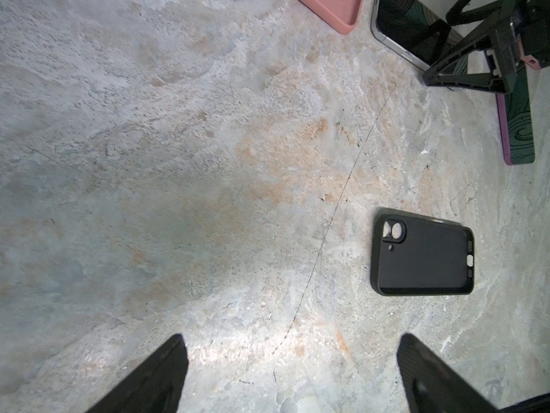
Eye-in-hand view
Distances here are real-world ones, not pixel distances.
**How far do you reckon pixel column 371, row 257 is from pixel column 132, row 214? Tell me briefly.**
Close to 202 millimeters.

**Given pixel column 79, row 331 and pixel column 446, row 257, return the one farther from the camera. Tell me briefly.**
Pixel column 446, row 257, it's more distant.

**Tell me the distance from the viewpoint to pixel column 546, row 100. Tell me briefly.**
Estimated at 366 millimeters.

